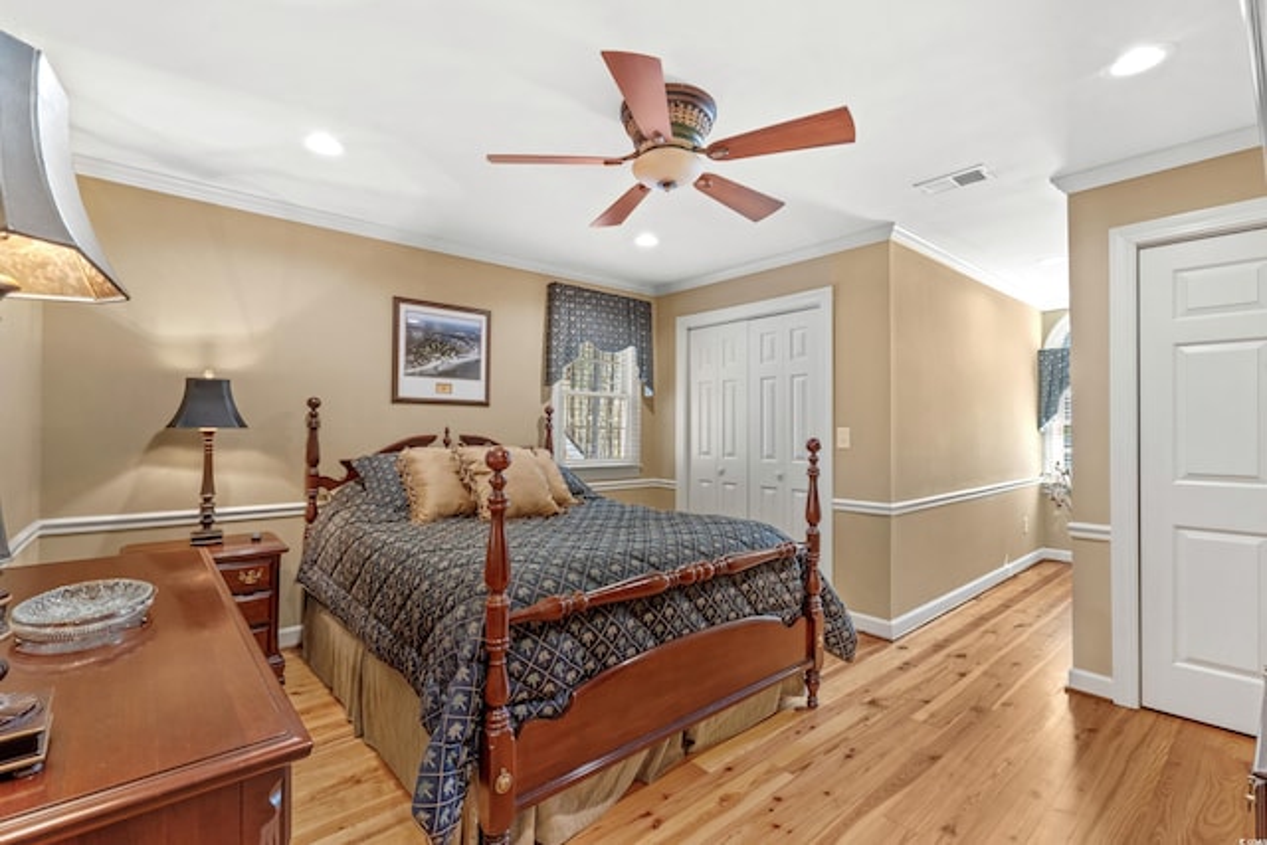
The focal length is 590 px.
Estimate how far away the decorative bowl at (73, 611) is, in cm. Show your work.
Endpoints: (10, 625), (155, 597)
Real size ≈ 27.3 cm
Apparent size = √((155 − 10)² + (625 − 597)²) = 148 px
Distance = focal length × real size ÷ apparent size = 590 × 27.3 ÷ 148 = 108.8 cm
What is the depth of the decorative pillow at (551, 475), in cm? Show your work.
Endpoints: (537, 448), (568, 507)
Real size ≈ 38.4 cm
Apparent size = √((568 − 537)² + (507 − 448)²) = 67 px
Distance = focal length × real size ÷ apparent size = 590 × 38.4 ÷ 67 = 338.1 cm
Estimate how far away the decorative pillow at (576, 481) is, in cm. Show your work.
Endpoints: (560, 465), (594, 498)
Real size ≈ 29.3 cm
Apparent size = √((594 − 560)² + (498 − 465)²) = 47 px
Distance = focal length × real size ÷ apparent size = 590 × 29.3 ÷ 47 = 367.8 cm
